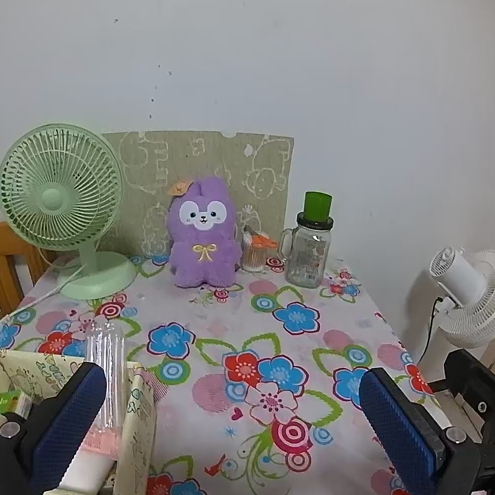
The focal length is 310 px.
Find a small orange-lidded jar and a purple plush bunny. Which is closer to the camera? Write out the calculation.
Small orange-lidded jar: at (257, 251), depth ≈ 62.9 cm
Purple plush bunny: at (203, 239), depth ≈ 56.6 cm
Depths: 56.6 < 62.9
Answer: purple plush bunny
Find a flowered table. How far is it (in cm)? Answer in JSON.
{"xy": [267, 328], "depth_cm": 49.6}
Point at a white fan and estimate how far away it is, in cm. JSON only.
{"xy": [476, 298], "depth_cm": 60.4}
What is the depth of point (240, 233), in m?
0.69
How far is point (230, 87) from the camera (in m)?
0.53
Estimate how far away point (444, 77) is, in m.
0.51
